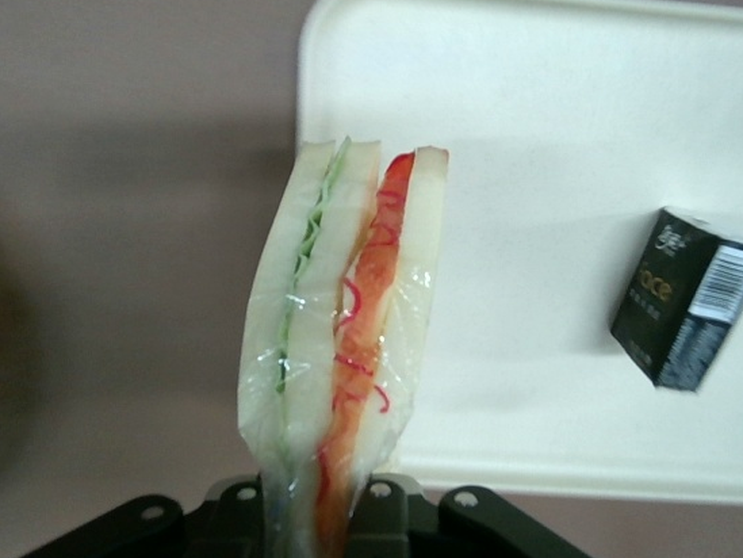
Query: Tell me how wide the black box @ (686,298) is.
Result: Maybe 53 mm.
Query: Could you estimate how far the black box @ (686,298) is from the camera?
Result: Its depth is about 226 mm.
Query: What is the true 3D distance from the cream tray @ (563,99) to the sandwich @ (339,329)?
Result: About 179 mm, straight-line.
